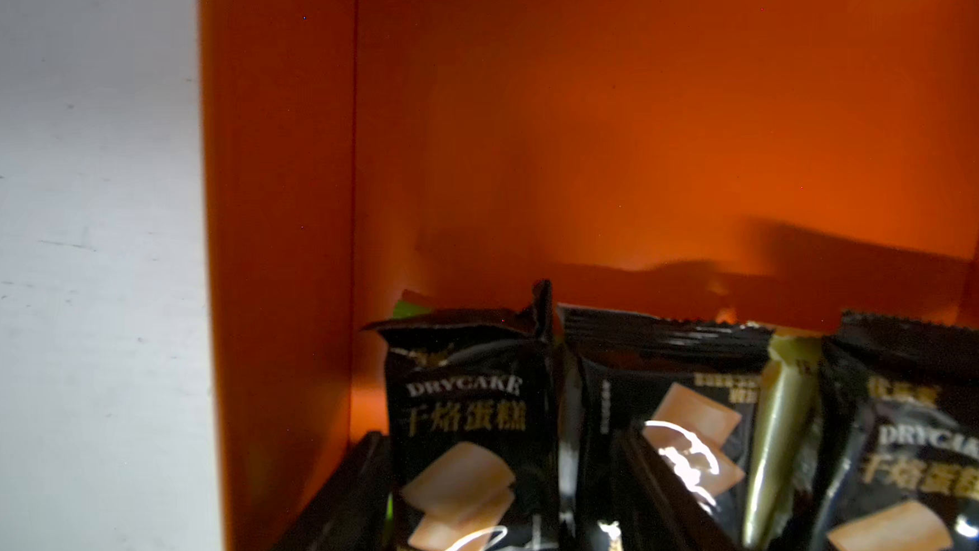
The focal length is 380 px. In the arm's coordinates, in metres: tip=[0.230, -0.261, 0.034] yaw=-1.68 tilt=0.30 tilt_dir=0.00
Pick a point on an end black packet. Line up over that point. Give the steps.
End black packet: at (472, 427)
Spot straight below the gripper: (504, 445)
Offset right in the picture: about -0.008 m
Offset up in the picture: about 0.007 m
Picture right, in the arm's axes = (cos(yaw), sin(yaw)) = (cos(-1.68), sin(-1.68)) = (-0.109, -0.994)
Picture up, in the arm's axes = (-sin(yaw), cos(yaw)) = (0.994, -0.109)
Move = offset right * picture right + offset up * picture up = -0.008 * (-0.109, -0.994) + 0.007 * (0.994, -0.109) = (0.008, 0.007) m
Goal = tip + move = (0.230, -0.261) + (0.008, 0.007) = (0.238, -0.254) m
Length of the move = sqrt(0.008^2 + 0.007^2) = 0.011 m
Lined up before the move (within 0.02 m)? 0.011 < 0.02, so yes
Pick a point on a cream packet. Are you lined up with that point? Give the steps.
Cream packet: at (783, 427)
Spot straight below the gripper: (504, 445)
Offset right in the picture: about 0.066 m
Offset up in the picture: about 0.009 m
Picture right, in the arm's axes = (cos(yaw), sin(yaw)) = (cos(-1.68), sin(-1.68)) = (-0.109, -0.994)
Picture up, in the arm's axes = (-sin(yaw), cos(yaw)) = (0.994, -0.109)
Move = offset right * picture right + offset up * picture up = 0.066 * (-0.109, -0.994) + 0.009 * (0.994, -0.109) = (0.002, -0.067) m
Goal = tip + move = (0.230, -0.261) + (0.002, -0.067) = (0.232, -0.328) m
Length of the move = sqrt(0.002^2 + (-0.067)^2) = 0.067 m
Lined up (within 0.02 m)? 0.067 >= 0.02, so no
